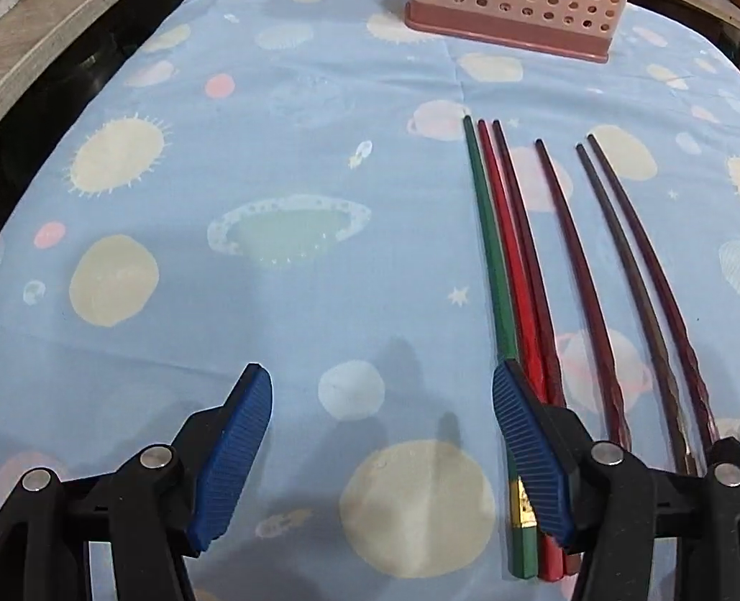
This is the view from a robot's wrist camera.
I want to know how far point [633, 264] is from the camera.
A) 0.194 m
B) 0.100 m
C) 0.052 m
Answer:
A)
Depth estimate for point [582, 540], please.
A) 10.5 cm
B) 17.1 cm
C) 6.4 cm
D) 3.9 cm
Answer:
C)
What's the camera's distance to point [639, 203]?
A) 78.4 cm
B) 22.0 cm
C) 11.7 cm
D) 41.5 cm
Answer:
B)
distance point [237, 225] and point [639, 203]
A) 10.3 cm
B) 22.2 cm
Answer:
B)
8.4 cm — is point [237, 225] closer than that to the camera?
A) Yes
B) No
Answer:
B)
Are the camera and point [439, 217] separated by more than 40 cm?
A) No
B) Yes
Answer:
A)
